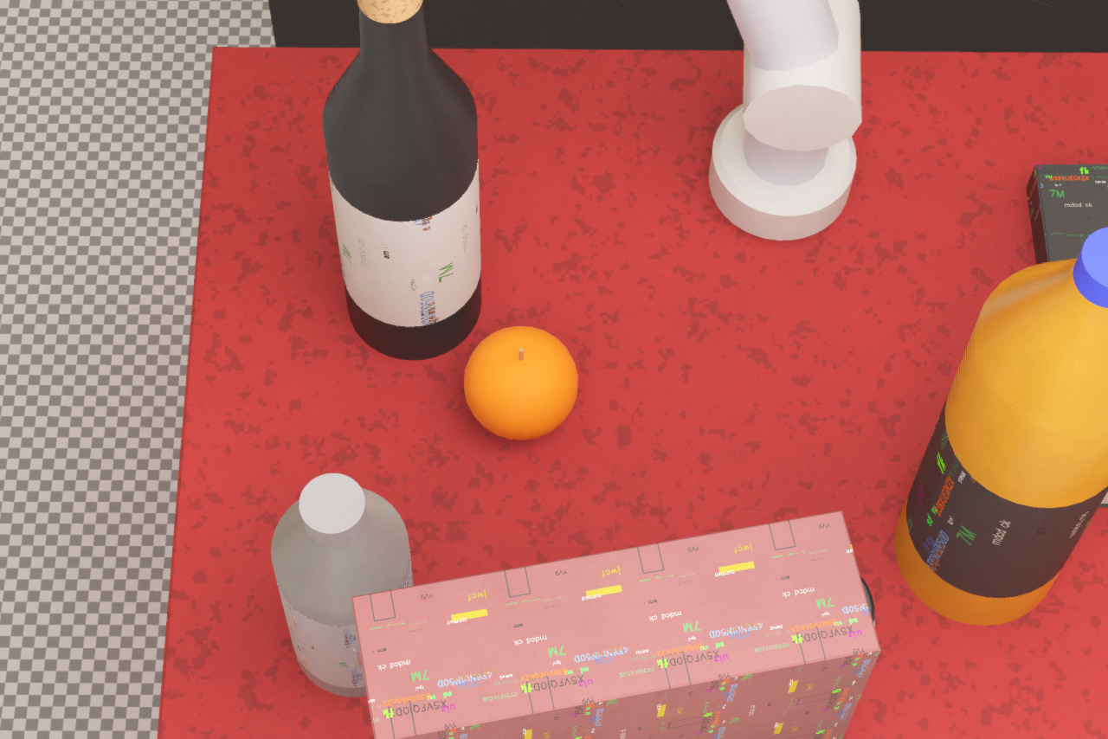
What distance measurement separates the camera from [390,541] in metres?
1.033

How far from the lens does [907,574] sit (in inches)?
45.92

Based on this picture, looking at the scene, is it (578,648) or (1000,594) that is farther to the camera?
(1000,594)

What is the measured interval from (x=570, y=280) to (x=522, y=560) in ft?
0.570

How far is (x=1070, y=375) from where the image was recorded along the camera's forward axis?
94.0 centimetres

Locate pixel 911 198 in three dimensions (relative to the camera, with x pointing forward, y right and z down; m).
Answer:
(1.284, 0.209, -0.100)

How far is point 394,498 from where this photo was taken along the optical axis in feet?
3.907

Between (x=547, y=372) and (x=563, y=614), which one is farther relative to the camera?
(x=547, y=372)

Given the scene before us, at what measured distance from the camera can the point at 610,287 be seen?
1253 mm

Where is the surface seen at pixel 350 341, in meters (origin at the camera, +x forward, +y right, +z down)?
(1.234, -0.114, -0.016)

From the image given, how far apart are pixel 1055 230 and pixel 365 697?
1.532 feet

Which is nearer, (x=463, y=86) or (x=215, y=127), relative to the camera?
(x=463, y=86)

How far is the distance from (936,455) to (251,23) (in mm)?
1298

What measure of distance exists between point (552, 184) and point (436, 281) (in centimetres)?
15.4

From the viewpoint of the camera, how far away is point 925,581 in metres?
1.148

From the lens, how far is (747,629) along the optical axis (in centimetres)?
84.9

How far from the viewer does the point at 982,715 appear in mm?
1141
